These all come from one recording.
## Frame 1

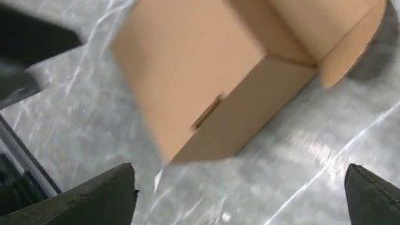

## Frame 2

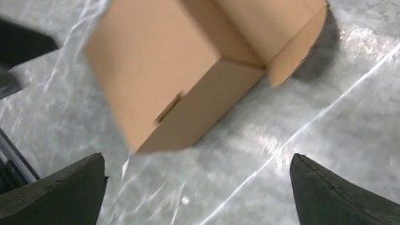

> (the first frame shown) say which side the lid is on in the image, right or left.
right
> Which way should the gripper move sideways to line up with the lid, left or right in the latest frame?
right
